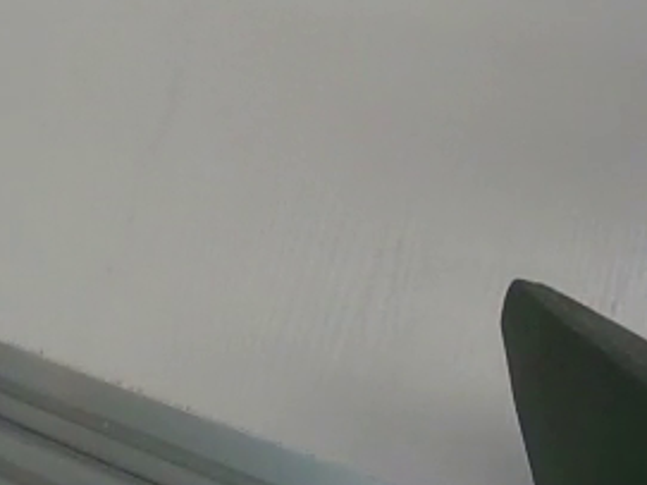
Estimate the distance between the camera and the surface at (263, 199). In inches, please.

About 15.8 inches.

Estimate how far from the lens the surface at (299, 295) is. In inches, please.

Looks like 15.3 inches.

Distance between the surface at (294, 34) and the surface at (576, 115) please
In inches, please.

approx 5.0 inches

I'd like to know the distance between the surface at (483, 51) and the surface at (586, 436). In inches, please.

Straight line: 11.0 inches.

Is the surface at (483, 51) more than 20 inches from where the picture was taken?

No.

